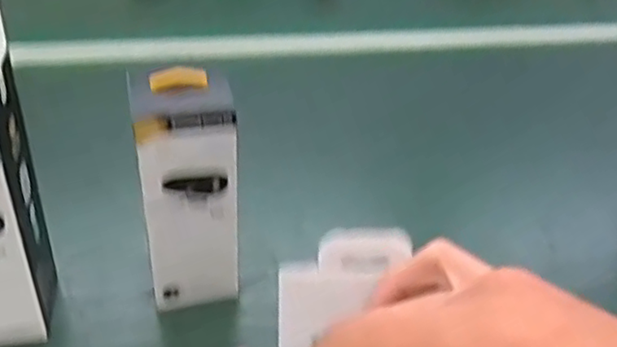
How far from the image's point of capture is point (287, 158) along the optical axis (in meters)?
0.976

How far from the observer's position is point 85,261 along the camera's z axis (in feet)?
2.099

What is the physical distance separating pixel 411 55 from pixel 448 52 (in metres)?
0.051

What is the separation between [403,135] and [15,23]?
645 millimetres

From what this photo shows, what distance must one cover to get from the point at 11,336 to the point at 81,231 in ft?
0.440

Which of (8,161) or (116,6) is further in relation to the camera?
(116,6)

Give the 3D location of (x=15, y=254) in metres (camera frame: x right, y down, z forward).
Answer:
(-0.218, 0.060, 0.485)

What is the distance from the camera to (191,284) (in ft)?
1.876

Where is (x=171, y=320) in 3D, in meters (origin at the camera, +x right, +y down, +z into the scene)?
(-0.123, 0.132, 0.583)

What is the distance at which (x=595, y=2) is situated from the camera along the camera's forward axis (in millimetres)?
1367

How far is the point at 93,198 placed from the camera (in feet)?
2.148

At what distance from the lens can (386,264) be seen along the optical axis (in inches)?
10.80

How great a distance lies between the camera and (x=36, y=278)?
0.517m

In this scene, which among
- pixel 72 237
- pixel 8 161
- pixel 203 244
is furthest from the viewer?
pixel 72 237

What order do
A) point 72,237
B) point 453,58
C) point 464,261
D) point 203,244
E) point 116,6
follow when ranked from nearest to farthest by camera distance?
point 464,261
point 203,244
point 72,237
point 453,58
point 116,6

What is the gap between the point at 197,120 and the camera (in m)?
0.476

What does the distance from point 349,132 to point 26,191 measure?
539mm

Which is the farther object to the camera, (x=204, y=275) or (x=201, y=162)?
(x=204, y=275)

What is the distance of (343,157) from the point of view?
0.972 metres

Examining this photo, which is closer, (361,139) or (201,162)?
(201,162)

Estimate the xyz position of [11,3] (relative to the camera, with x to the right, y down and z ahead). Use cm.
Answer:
(-47.0, -26.9, 103.1)
